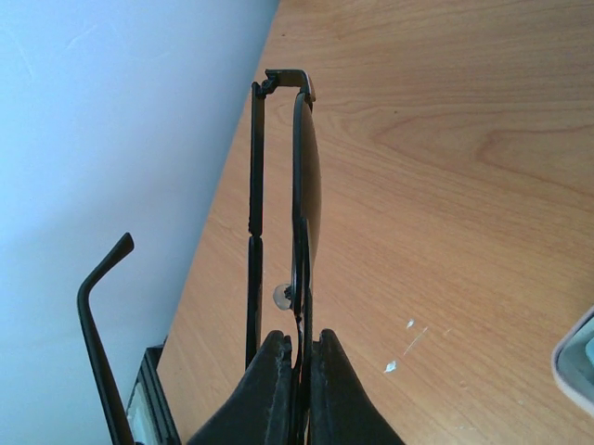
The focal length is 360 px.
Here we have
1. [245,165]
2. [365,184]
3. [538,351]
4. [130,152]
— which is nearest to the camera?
[538,351]

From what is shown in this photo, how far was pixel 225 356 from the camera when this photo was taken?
48.3 centimetres

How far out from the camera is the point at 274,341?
8.4 cm

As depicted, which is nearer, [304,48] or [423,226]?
[423,226]

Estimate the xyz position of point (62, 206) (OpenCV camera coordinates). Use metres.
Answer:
(-0.372, -0.023, 0.572)

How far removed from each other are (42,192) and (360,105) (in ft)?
1.634

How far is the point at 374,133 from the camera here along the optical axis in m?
0.345

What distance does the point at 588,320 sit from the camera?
0.569 ft

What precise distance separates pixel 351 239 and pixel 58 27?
50.3cm

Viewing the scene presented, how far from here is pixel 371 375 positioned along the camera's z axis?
0.294 m

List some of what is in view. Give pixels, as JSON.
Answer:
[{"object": "black sunglasses", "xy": [311, 176]}]

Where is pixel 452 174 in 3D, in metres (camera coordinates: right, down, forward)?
(0.117, -0.035, 0.272)

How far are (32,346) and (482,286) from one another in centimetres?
71.5

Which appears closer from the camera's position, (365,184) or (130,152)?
(365,184)

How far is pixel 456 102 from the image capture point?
28.1cm

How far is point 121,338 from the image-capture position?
0.696 metres

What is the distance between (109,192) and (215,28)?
1.068ft

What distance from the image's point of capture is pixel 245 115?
581 millimetres
